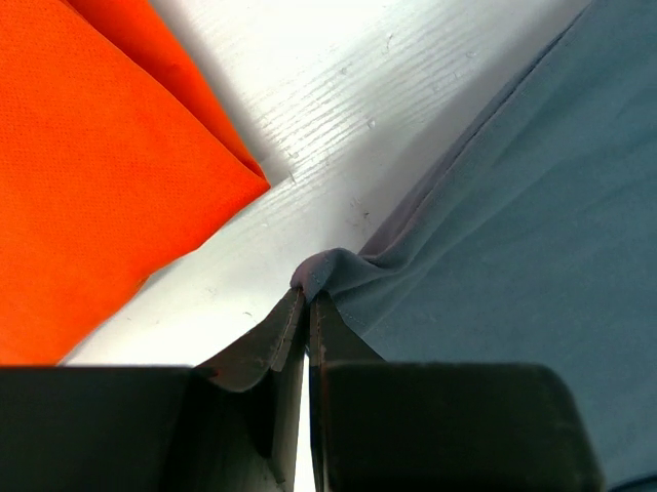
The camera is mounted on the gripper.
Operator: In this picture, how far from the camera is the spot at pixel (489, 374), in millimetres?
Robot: 34 mm
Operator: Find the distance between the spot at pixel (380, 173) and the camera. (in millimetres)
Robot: 211 mm
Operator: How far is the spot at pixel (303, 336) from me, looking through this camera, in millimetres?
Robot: 98 mm
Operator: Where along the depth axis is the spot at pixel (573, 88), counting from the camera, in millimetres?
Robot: 165 mm
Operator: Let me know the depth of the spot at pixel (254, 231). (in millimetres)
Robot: 229 mm
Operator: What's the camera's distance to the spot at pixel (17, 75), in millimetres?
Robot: 149 mm
